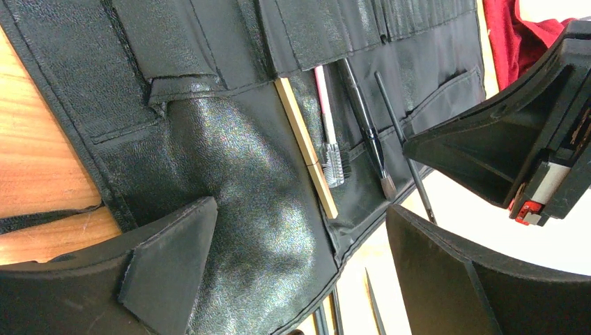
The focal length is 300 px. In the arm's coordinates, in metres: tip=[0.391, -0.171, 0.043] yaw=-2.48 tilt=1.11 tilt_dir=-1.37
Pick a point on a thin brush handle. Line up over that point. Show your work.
Thin brush handle: pixel (318, 70)
Where the gripper would land: (265, 204)
Offset right in the image ≈ 0.035 m
Offset up in the image ≈ 0.086 m
Image right, in the arm's axes = (cos(yaw), sin(yaw)) = (cos(-2.48), sin(-2.48)) = (-0.789, -0.614)
Image up, in the arm's axes = (-sin(yaw), cos(yaw)) = (0.614, -0.789)
Move = offset right × image right + offset up × image up = 0.035 × (-0.789, -0.614) + 0.086 × (0.614, -0.789) = (0.025, -0.089) m
Target = tip + move = (0.391, -0.171) + (0.025, -0.089) = (0.416, -0.260) m
Distance to move = √(0.025² + (-0.089)²) = 0.092 m
Lined up before the move (within 0.02 m)? 0.092 ≥ 0.02, so no
